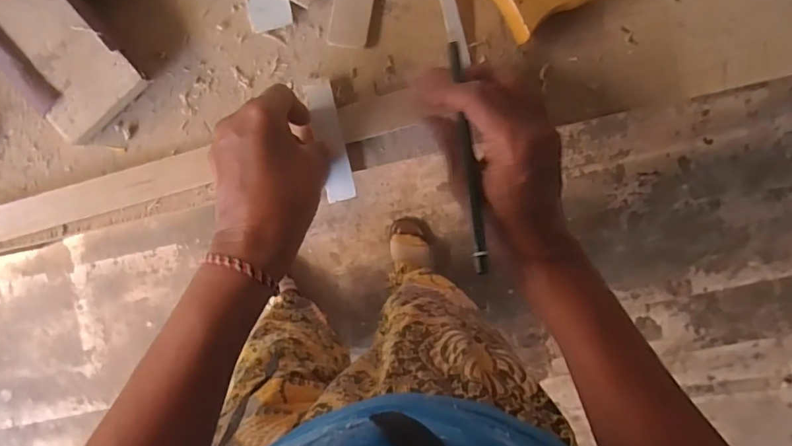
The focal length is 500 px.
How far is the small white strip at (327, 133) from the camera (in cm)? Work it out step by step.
Edge pixels: (315, 80), (343, 200)
True span across the view ≈ 8.5 cm
Span in pixels = √((343 - 315)² + (200 - 80)²) = 123 px
Depth = focal length × true span / span in pixels = 500 × 8.5 / 123 = 34.6 cm
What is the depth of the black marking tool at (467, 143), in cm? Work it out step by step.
Edge pixels: (454, 40), (484, 273)
True span across the view ≈ 14.1 cm
Span in pixels = √((484 - 454)² + (273 - 40)²) = 235 px
Depth = focal length × true span / span in pixels = 500 × 14.1 / 235 = 30.0 cm
